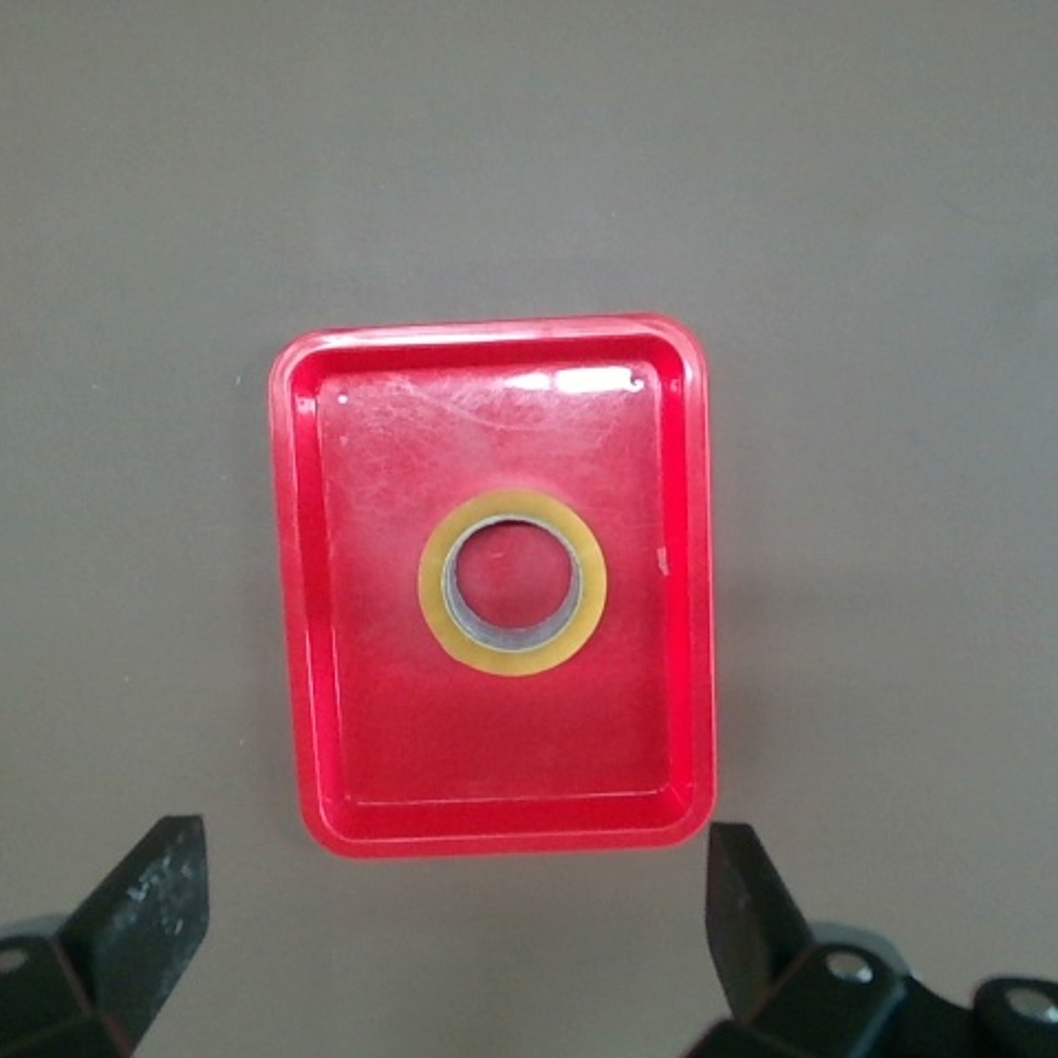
For a two-finger grasp, how wide is the red tray at pixel [499, 737]?
approx. 10.4 in
How wide is the tape at pixel [503, 651] from the gripper's point of view?
approx. 4.3 in
